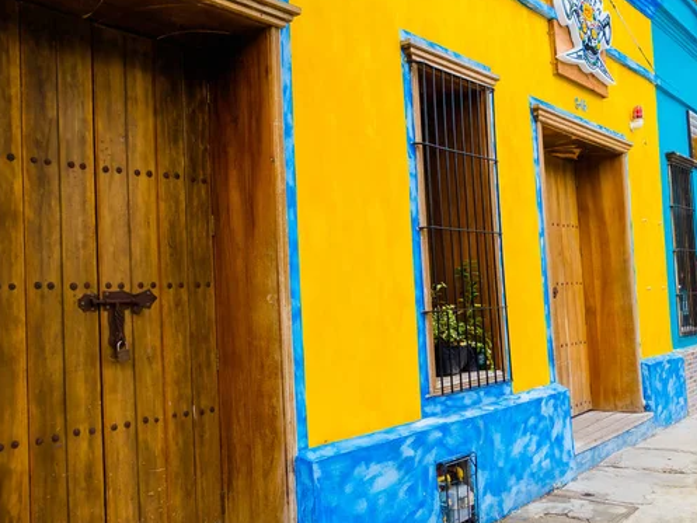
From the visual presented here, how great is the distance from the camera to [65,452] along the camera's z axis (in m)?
2.75

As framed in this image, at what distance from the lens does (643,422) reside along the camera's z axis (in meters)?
6.51

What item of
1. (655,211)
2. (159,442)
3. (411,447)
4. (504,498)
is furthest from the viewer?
(655,211)

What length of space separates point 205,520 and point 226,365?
70cm

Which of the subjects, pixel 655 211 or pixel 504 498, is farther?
pixel 655 211

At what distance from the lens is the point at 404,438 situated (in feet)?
12.0

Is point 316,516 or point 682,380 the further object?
point 682,380

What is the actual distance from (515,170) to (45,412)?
11.6 ft

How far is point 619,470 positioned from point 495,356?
1632mm

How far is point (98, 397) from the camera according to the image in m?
2.89

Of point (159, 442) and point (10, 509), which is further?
point (159, 442)

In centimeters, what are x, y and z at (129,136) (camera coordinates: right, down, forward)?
(-94, -53, 308)

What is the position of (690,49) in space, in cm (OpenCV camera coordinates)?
(430, -266, 917)

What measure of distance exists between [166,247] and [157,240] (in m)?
0.05

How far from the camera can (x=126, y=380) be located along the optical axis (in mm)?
2991

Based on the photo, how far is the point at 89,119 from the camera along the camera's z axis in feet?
9.67

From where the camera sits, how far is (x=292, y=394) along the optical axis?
10.3 feet

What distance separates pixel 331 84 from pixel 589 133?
3.43 metres

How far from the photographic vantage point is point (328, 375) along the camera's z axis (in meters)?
3.37

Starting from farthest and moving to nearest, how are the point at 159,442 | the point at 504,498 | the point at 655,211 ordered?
1. the point at 655,211
2. the point at 504,498
3. the point at 159,442

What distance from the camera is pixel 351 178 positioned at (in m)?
3.63

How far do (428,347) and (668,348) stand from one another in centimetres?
446

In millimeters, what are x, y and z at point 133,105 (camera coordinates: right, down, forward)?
(-927, -673, 3114)
